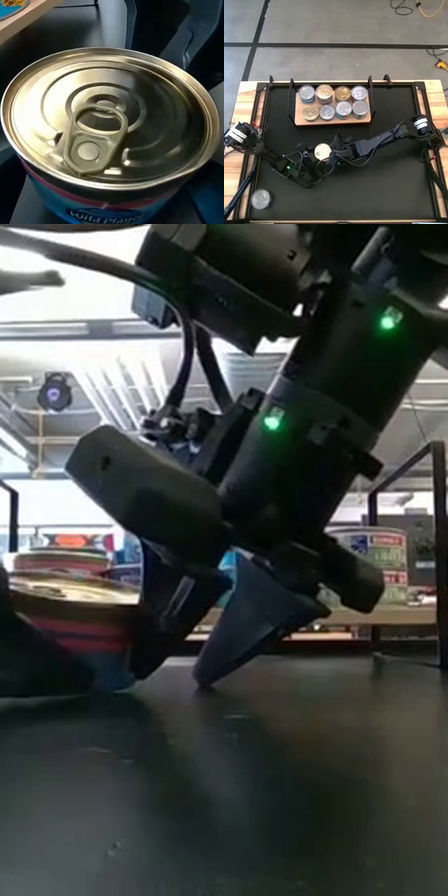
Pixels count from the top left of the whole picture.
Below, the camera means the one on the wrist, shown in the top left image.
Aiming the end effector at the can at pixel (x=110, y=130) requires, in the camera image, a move up.
